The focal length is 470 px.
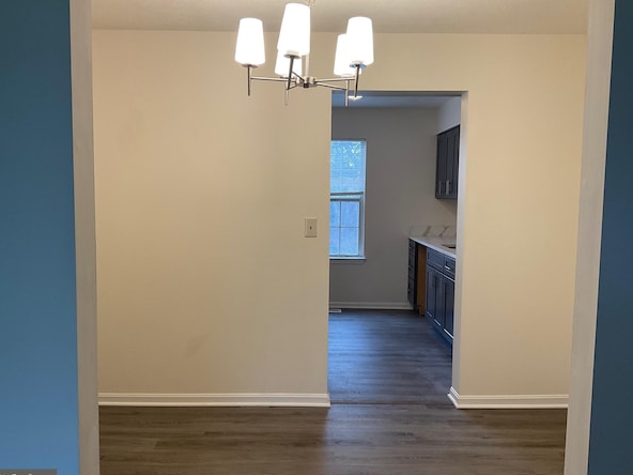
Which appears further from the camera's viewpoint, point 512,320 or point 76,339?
point 512,320

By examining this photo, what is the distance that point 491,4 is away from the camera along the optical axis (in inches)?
101

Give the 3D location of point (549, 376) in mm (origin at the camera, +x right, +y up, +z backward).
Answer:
(1594, -949, -3222)

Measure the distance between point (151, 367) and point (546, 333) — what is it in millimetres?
2699

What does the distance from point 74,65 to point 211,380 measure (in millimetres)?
2559

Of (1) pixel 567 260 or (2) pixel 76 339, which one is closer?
(2) pixel 76 339

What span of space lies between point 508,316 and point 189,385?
7.27ft

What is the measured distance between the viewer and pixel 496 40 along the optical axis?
304 centimetres

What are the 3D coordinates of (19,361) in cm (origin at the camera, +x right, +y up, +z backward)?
(-67, -28, -105)

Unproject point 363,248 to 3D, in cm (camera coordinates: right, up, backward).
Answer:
(61, -15, -615)

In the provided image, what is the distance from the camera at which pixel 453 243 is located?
5398 mm

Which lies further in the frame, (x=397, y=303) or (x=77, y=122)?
(x=397, y=303)

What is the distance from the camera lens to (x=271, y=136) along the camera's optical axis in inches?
120

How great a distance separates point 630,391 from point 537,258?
2156mm

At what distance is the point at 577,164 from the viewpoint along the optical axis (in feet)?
10.1

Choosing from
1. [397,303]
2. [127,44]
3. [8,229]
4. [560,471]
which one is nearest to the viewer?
[8,229]

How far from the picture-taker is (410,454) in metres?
2.59

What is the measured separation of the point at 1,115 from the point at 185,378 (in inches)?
98.6

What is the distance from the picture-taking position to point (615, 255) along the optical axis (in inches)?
44.5

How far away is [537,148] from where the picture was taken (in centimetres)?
308

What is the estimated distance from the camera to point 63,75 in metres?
1.01

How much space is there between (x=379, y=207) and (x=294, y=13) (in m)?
4.39

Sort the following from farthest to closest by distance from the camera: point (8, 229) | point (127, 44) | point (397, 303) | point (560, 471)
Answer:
1. point (397, 303)
2. point (127, 44)
3. point (560, 471)
4. point (8, 229)
